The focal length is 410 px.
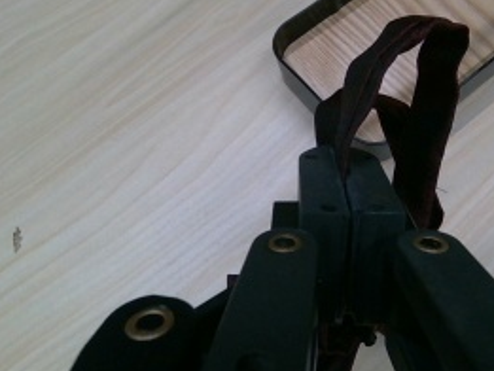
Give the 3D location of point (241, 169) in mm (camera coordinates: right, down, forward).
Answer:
(-3, -10, 254)

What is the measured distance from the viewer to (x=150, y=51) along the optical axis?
298mm

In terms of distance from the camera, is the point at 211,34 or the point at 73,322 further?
the point at 211,34

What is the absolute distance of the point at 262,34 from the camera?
0.282 meters

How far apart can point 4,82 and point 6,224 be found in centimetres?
10.7

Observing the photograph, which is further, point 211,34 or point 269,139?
point 211,34

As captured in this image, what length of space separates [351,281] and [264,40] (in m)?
0.228

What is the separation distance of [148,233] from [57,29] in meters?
0.179

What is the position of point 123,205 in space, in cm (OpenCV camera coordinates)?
(-7.4, 1.2, 26.5)

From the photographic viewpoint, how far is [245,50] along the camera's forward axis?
0.281 meters

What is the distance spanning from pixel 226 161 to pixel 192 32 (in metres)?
0.103

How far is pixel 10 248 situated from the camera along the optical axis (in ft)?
0.899

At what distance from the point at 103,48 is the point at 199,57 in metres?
0.074

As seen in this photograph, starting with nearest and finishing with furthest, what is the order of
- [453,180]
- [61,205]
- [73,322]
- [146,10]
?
1. [453,180]
2. [73,322]
3. [61,205]
4. [146,10]

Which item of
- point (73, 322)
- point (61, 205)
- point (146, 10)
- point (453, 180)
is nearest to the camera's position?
point (453, 180)

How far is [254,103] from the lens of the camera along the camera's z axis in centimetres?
26.6

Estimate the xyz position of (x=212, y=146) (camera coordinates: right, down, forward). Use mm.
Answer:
(-20, -24, 263)

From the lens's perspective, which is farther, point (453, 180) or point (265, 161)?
point (265, 161)

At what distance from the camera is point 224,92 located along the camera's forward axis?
0.899ft

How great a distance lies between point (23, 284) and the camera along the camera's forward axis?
26.4 centimetres

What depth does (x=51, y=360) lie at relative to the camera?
245mm

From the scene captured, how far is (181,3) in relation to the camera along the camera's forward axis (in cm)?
30.6

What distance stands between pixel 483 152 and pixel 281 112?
124 millimetres
